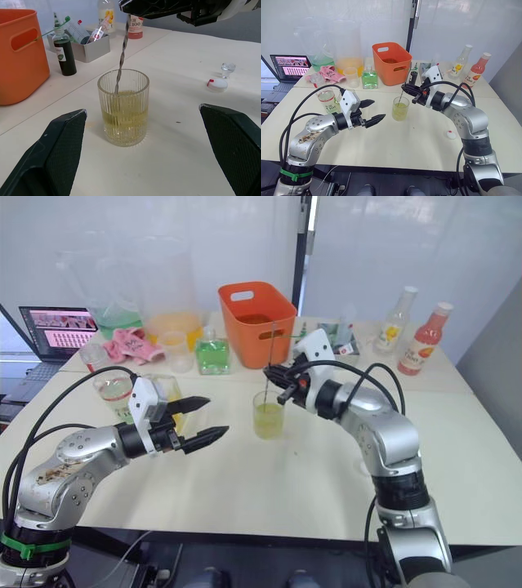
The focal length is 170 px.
> Give me the range from the camera to point (31, 97). Report lengths in mm. Just the number.
354
> Give me the range from the camera to point (234, 86). Report lengths in mm. Just the number.
369
> Give me the range from the camera to point (115, 101). Report lengths in mm. Just the number.
210
